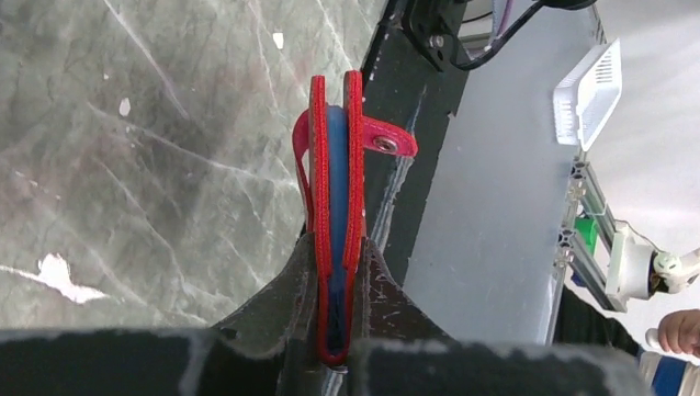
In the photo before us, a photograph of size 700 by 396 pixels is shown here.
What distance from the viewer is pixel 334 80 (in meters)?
0.333

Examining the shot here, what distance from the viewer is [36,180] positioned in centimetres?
20.2

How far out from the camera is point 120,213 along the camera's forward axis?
229 mm

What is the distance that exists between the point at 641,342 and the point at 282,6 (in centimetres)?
110.4

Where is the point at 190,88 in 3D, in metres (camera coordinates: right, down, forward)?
(-0.084, -0.058, 0.252)

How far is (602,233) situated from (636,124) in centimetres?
69.2

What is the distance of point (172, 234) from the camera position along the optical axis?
25.0cm

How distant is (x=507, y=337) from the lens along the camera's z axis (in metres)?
0.595

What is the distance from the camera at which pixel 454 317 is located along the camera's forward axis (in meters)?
0.484

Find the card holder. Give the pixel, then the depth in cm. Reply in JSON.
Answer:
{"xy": [334, 178], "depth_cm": 11.8}

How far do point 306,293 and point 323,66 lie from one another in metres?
0.250

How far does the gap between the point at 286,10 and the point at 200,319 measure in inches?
7.60

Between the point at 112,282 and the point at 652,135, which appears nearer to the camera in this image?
the point at 112,282

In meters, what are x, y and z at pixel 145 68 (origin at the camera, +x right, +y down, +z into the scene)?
(-0.100, -0.063, 0.233)

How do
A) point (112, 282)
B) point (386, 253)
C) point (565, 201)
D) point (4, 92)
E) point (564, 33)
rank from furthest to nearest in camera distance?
point (565, 201) → point (564, 33) → point (386, 253) → point (112, 282) → point (4, 92)

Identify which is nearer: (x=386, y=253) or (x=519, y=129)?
(x=386, y=253)

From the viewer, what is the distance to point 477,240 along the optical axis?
1.682 feet

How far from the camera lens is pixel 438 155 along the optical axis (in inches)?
17.18
